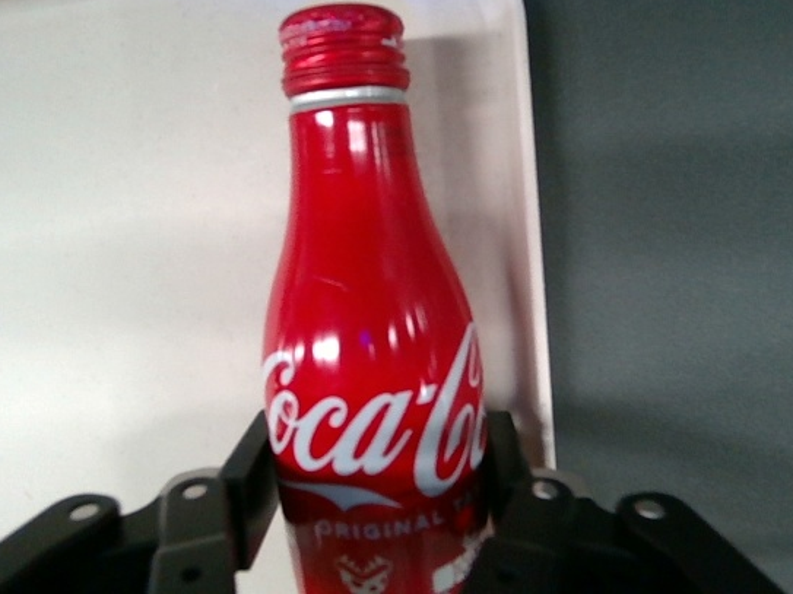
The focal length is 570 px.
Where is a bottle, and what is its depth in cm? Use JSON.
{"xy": [371, 332], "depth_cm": 10.7}
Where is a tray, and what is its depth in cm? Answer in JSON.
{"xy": [114, 186], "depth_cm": 17.1}
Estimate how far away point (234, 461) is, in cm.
12.1
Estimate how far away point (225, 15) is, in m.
0.159
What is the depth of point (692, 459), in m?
0.156
